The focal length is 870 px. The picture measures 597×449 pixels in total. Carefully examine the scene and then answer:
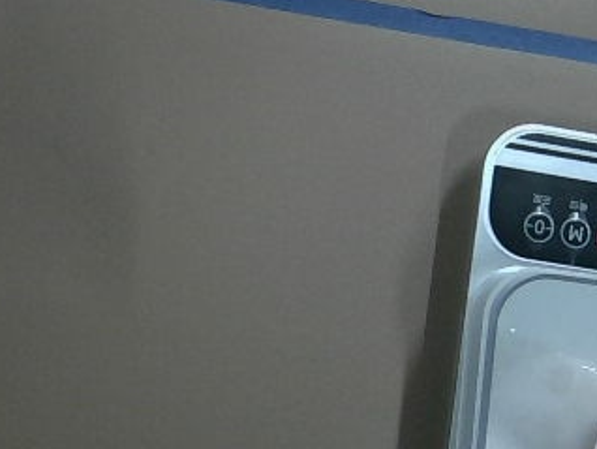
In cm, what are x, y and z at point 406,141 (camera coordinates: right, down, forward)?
(4.3, -3.3, 34.6)

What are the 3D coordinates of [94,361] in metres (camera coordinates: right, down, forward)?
(-0.075, 0.051, 0.322)

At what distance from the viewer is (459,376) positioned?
31.7cm

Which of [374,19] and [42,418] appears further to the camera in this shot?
[374,19]

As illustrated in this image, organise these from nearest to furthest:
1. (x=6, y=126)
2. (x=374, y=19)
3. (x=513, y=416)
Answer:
(x=513, y=416)
(x=6, y=126)
(x=374, y=19)

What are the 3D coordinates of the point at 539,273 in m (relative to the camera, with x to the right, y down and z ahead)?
(0.086, 0.018, 0.312)

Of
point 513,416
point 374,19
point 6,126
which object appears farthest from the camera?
point 374,19

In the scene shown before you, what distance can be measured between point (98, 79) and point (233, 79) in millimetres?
51

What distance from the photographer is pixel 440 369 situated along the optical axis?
0.34 meters

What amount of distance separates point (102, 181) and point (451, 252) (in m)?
0.14

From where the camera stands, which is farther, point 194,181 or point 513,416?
point 194,181

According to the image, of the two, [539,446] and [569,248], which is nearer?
[539,446]

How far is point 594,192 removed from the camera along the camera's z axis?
33.2 cm

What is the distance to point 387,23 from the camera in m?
0.35

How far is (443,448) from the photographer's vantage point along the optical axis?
13.26 inches

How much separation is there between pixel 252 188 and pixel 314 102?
42mm

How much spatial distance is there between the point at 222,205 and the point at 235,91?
45 mm

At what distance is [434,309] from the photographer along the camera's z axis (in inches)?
13.44

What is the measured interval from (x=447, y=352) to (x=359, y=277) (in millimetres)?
46

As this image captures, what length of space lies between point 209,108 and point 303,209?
0.05 m

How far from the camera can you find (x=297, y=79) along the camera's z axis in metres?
0.34

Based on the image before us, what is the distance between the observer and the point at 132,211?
0.33m

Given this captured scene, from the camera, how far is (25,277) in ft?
1.06
